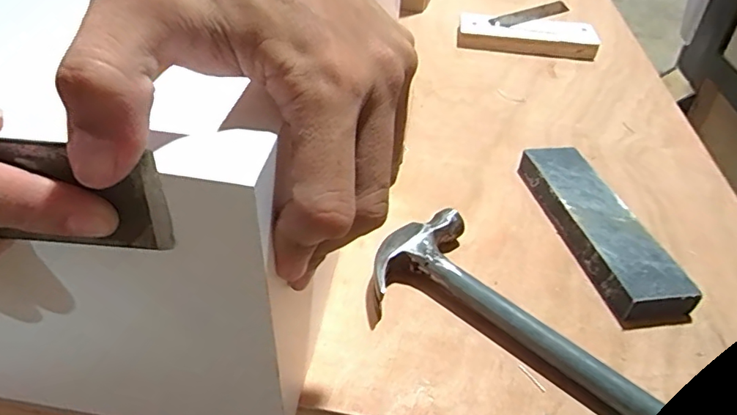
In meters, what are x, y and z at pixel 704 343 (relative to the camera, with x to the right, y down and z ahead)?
(0.216, 0.087, 0.335)

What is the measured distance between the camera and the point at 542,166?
0.46 meters

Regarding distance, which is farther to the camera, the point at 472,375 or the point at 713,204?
the point at 713,204

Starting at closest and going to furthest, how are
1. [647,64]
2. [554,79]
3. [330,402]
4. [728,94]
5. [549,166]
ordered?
[330,402], [549,166], [554,79], [647,64], [728,94]

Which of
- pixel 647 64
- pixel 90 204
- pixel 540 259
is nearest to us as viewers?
pixel 90 204

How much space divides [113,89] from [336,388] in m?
0.21

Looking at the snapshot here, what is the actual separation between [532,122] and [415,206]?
0.20m

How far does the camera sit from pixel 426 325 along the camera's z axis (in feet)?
1.10

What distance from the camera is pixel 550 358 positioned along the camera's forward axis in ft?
1.01

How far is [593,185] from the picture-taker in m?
0.44

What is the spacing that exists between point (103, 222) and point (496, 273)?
0.934ft

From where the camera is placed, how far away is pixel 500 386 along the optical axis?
303 millimetres

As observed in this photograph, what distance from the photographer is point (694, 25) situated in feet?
5.47

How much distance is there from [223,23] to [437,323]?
9.35 inches

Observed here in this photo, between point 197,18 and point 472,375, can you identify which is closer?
point 197,18

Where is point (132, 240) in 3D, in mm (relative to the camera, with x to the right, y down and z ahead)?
(-78, 11, 171)

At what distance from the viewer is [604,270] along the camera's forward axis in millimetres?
365

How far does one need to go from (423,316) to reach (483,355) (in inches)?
1.78

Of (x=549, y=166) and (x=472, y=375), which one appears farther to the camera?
(x=549, y=166)

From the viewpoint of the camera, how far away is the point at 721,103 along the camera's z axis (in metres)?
1.45

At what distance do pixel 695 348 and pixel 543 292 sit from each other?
97 millimetres

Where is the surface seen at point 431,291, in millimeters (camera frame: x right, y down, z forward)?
(43, 57, 355)

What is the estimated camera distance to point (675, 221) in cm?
43.5
